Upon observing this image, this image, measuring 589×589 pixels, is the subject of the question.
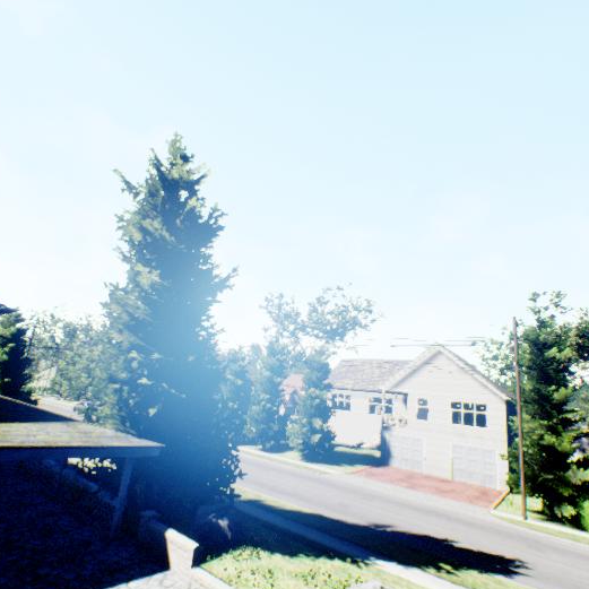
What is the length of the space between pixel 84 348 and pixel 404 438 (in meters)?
62.8

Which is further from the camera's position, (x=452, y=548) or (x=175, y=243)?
(x=452, y=548)

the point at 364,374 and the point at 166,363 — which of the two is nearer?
the point at 166,363

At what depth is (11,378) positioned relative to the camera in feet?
93.7

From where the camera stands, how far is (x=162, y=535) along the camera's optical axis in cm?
1020

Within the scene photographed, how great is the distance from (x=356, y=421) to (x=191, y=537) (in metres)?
32.0

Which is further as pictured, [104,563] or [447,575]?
[447,575]

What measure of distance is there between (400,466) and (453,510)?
1168cm

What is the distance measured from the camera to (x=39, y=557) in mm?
9134

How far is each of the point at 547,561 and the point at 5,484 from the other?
22.8m

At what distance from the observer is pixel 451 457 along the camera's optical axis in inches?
1200

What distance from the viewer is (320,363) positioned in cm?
3466

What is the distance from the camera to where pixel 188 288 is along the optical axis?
14.2m

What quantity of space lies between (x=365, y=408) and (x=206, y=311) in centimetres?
3187

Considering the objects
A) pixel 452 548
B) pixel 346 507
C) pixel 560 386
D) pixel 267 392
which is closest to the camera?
pixel 452 548

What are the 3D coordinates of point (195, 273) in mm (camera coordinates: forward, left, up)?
(14255, 4015, 817)

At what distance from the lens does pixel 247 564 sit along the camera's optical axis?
1066cm

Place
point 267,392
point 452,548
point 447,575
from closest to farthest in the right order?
1. point 447,575
2. point 452,548
3. point 267,392

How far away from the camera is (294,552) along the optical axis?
39.5 ft

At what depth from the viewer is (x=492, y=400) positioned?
30.0m

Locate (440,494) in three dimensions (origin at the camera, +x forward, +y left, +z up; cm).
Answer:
(2538, -1005, -1400)

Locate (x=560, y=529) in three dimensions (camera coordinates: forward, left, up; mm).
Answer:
(19964, -14203, -12714)

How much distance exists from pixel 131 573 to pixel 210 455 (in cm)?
438
